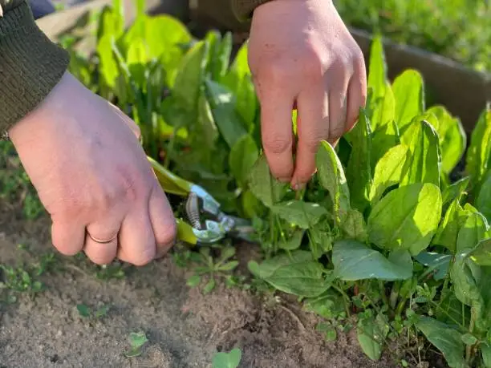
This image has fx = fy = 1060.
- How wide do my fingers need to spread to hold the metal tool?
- 4.6 cm
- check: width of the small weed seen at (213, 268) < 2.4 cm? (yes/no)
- No
